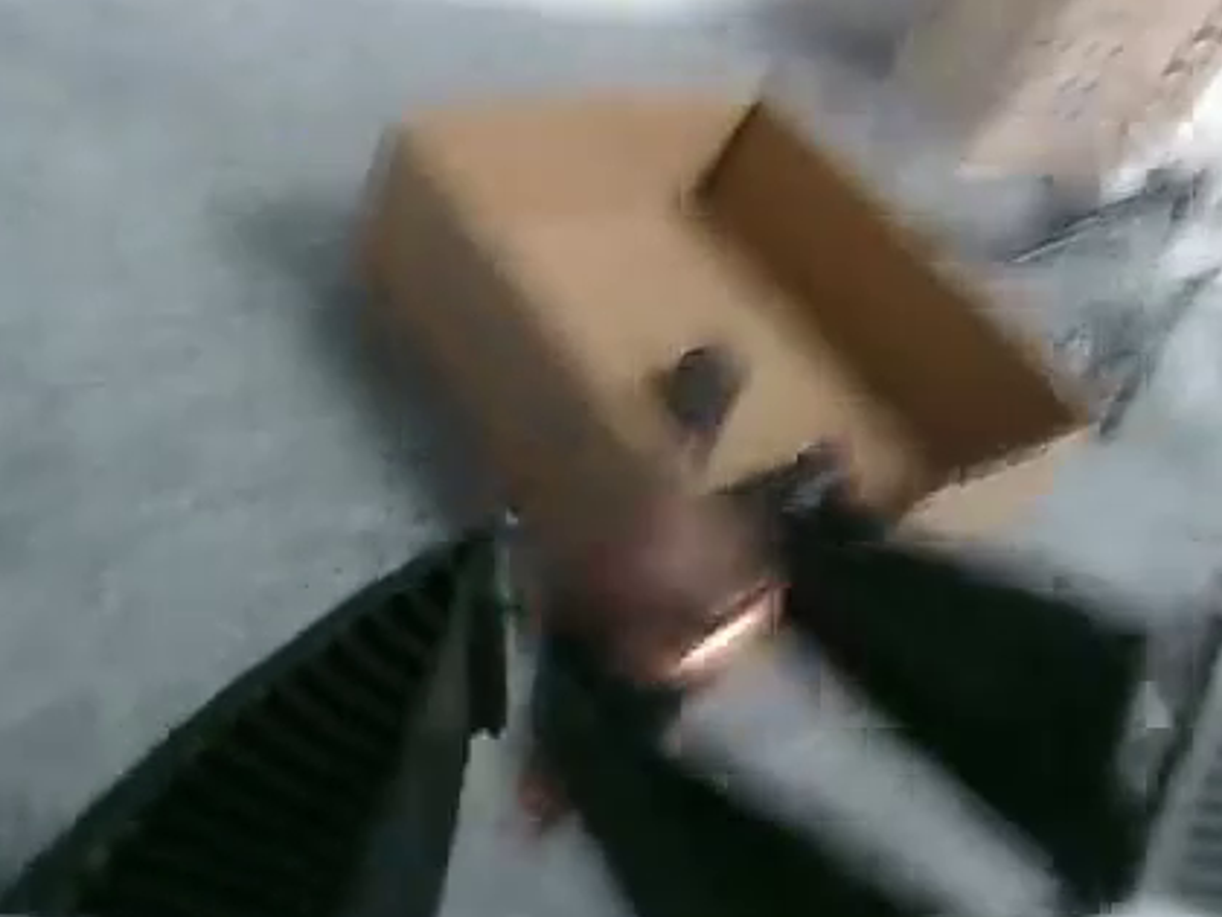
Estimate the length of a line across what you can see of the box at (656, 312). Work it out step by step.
Actual span ≈ 17.1 cm
Opposite edges: (388, 312), (987, 312)
Span in the image = 987 − 388 = 599 px
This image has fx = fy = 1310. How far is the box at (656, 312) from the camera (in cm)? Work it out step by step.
Distance = focal length × actual span ÷ span in the image = 1310 × 17.1 ÷ 599 = 37.4 cm
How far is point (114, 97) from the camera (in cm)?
39.3
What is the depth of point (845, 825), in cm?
29.0
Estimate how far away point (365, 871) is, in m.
0.086
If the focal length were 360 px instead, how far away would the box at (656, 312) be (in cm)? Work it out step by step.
Distance = focal length × actual span ÷ span in the image = 360 × 17.1 ÷ 599 = 10.3 cm
